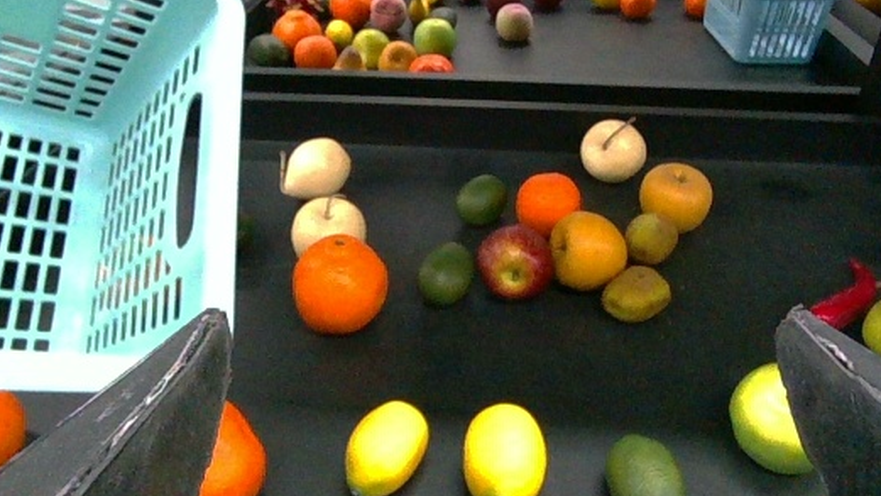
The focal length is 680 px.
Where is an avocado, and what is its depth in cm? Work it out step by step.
Pixel: (645, 490)
Opposite edges: (607, 489), (685, 489)
Size in pixels = 685 - 607 = 78 px
Physical size ≈ 5.7 cm
Depth = focal length × physical size / size in pixels = 680 × 5.7 / 78 = 49.7 cm
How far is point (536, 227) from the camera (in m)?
0.825
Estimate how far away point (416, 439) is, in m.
0.545
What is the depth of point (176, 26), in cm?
46.5
